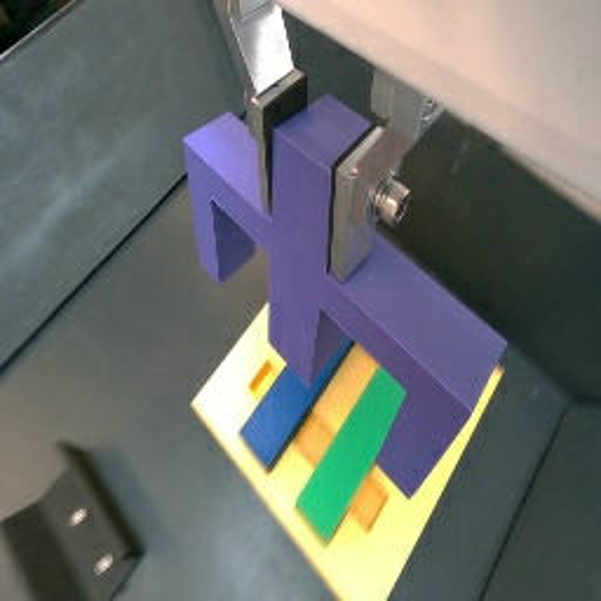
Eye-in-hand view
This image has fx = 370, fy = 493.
which of point <280, 59> and point <585, 404> does the camera see from farther away Looks like point <585, 404>.
What's the range from the camera to point <120, 301>? A rough figure will do. Approximately 49 cm.
depth of point <360, 151>
A rough figure will do. Estimated at 11 cm.
What distance separates point <555, 358> from the camera? A rough figure will do. Somewhere near 41 cm.
the depth at point <285, 193>? A rough figure will do. 14 cm from the camera.
Distance of point <510, 402> from camera < 70 cm? Yep
